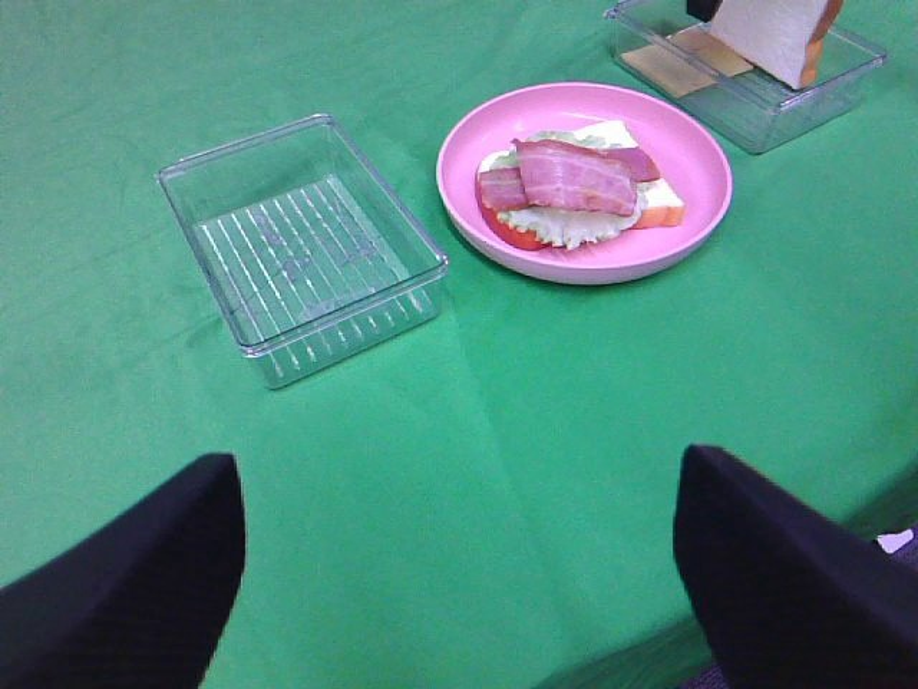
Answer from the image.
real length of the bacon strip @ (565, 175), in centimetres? 8.0 cm
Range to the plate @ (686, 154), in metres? 0.542 m
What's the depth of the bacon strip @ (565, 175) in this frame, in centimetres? 47.0 cm
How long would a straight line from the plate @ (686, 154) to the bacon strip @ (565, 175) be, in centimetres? 12.9 cm
